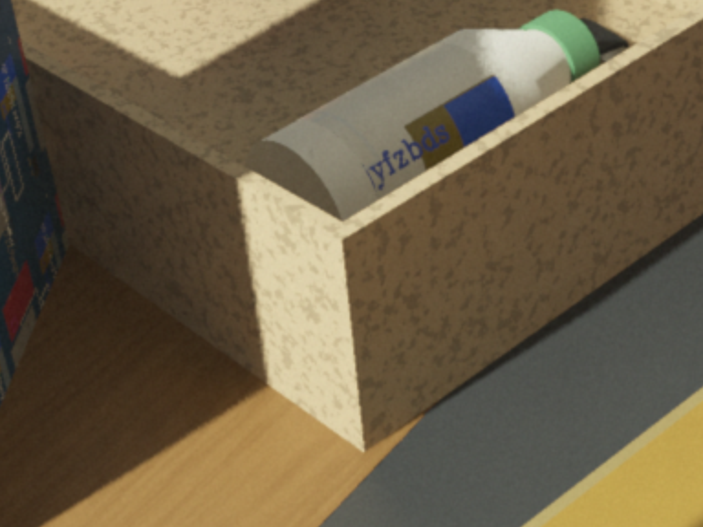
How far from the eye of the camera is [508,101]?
0.497 meters

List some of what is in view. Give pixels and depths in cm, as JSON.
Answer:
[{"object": "bottle", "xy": [421, 112], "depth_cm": 48.1}]

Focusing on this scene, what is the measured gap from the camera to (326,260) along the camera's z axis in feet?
1.296

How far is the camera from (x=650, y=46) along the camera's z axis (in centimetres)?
44.8

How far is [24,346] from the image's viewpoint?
477 millimetres

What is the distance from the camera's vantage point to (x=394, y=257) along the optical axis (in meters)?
0.403

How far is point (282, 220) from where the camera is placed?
0.402m

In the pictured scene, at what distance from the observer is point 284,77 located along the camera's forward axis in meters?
0.595

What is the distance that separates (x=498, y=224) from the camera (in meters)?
0.429
